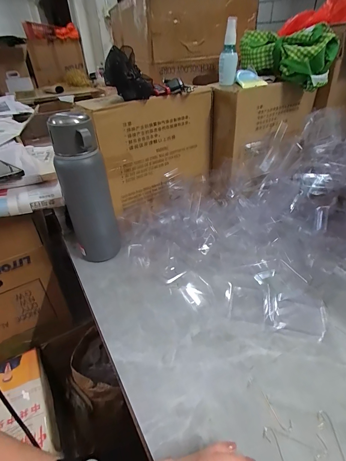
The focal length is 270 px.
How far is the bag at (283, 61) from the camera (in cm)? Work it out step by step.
Endpoints: (240, 63), (338, 53)
True size ≈ 22.0 cm
Size in pixels = √((338 - 240)² + (63 - 53)²) = 99 px
Distance = focal length × true size / size in pixels = 270 × 22.0 / 99 = 60.0 cm
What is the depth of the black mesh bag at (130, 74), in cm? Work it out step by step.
Endpoints: (113, 45), (147, 99)
True size ≈ 12.3 cm
Size in pixels = √((147 - 113)² + (99 - 45)²) = 64 px
Distance = focal length × true size / size in pixels = 270 × 12.3 / 64 = 51.9 cm
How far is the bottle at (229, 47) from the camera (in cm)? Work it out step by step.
Endpoints: (234, 16), (224, 86)
True size ≈ 15.3 cm
Size in pixels = √((234 - 224)² + (86 - 16)²) = 71 px
Distance = focal length × true size / size in pixels = 270 × 15.3 / 71 = 58.2 cm
